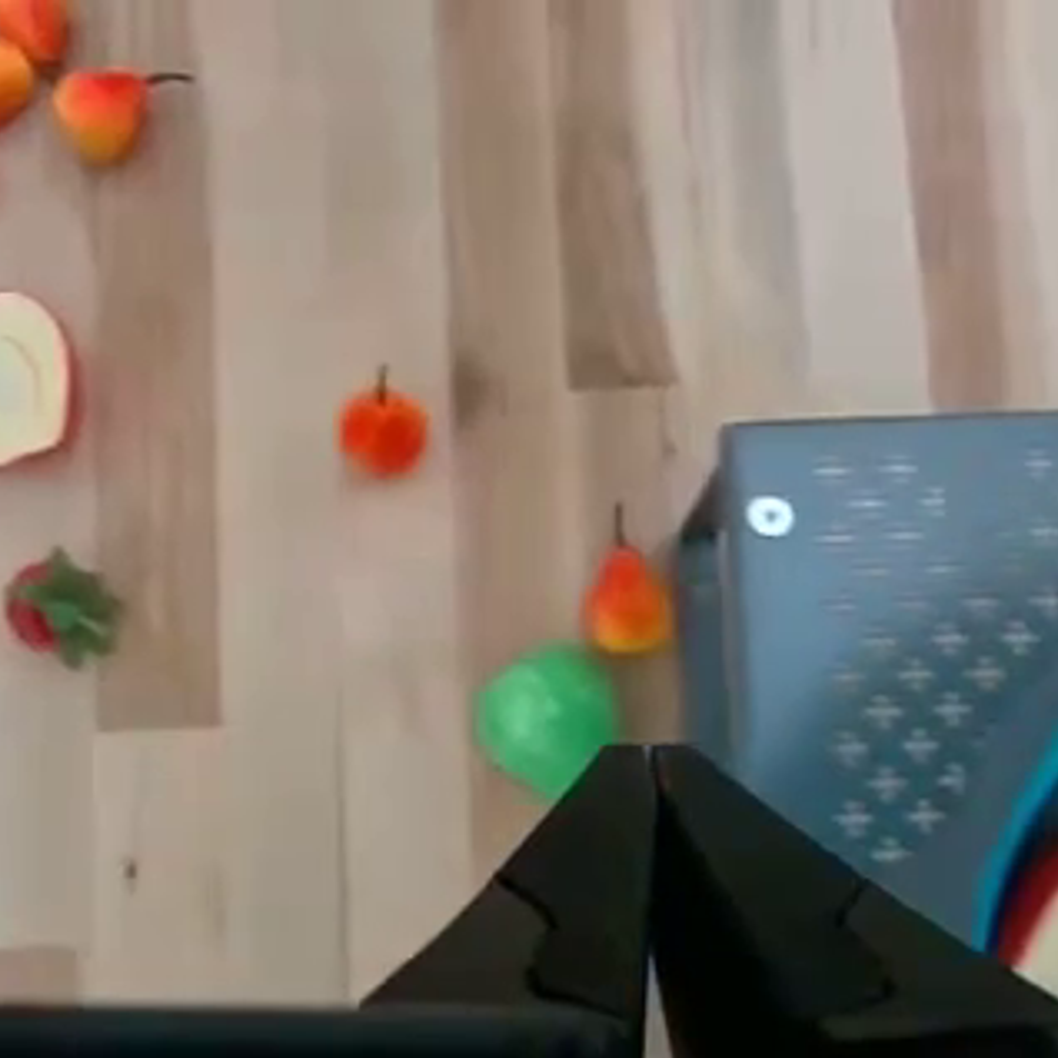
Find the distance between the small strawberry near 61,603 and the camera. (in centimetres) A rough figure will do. about 36 cm
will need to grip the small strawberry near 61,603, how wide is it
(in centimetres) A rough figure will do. about 4 cm
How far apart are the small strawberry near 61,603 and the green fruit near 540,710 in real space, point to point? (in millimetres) about 166 mm
